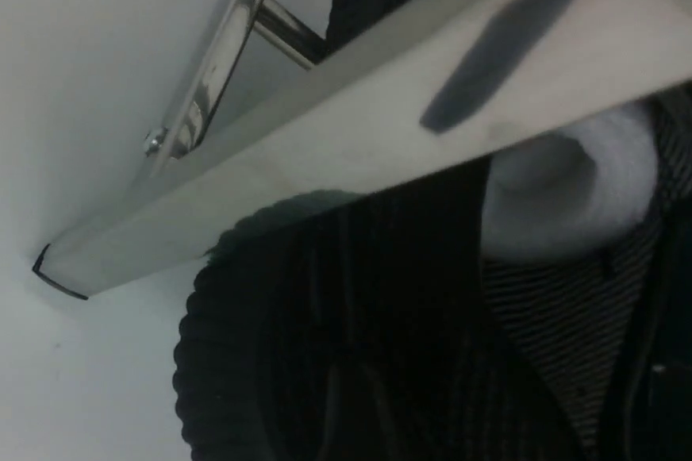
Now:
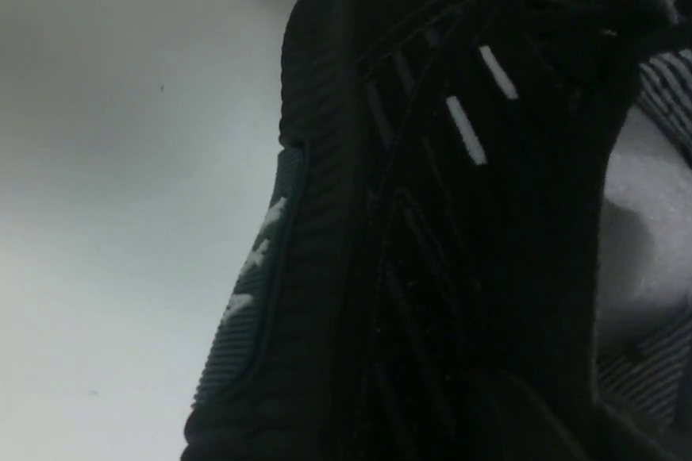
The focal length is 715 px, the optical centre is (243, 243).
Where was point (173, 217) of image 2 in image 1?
out of view
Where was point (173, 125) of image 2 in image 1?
out of view
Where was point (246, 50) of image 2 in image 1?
out of view
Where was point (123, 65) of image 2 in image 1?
out of view
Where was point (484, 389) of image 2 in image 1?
on the gripper
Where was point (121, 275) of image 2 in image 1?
out of view
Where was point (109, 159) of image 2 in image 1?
out of view
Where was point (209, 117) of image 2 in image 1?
out of view
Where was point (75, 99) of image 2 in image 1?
out of view
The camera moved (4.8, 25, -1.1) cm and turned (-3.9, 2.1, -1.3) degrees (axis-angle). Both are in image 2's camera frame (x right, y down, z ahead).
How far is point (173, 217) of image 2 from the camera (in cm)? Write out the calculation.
In image 1: out of view, so can't triangulate
Depth ≈ 31.2 cm
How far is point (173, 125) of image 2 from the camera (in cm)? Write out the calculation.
In image 1: out of view, so can't triangulate
Depth ≈ 31.9 cm
